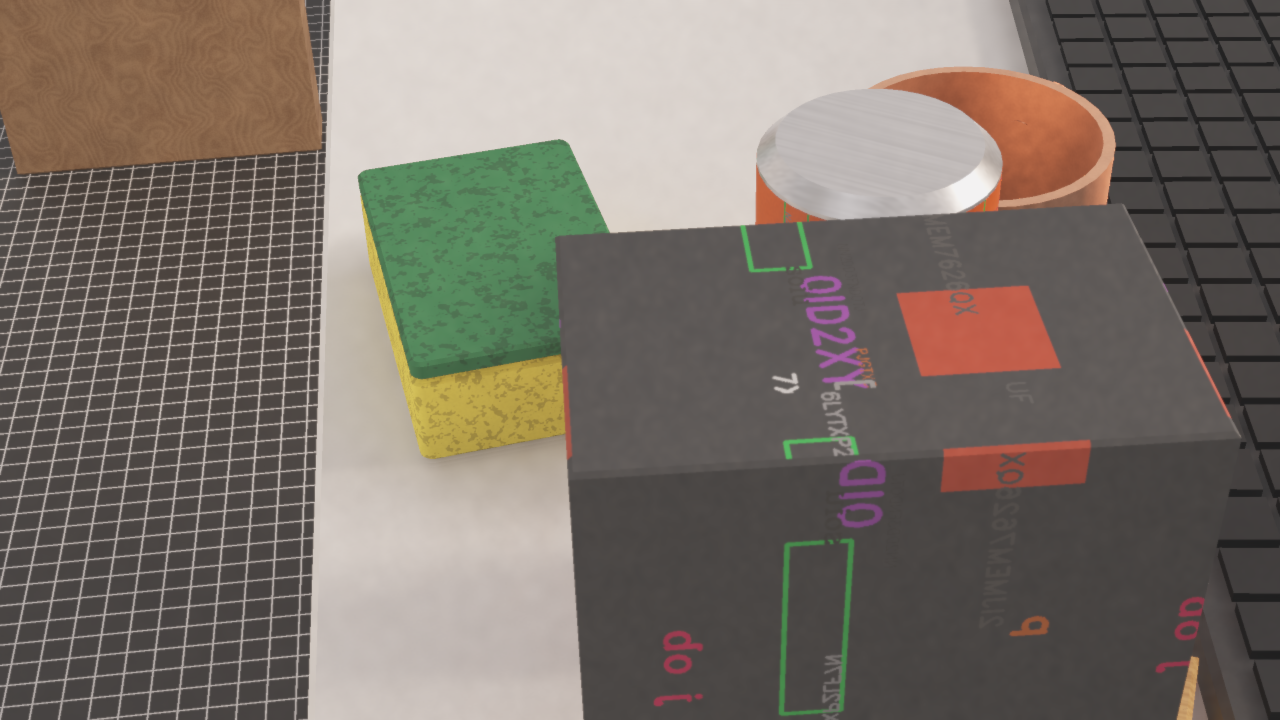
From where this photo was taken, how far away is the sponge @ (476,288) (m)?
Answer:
Approx. 0.527 metres
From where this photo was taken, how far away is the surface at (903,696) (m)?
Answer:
Approx. 0.302 metres
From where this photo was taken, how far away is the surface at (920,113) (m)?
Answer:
Approx. 0.406 metres
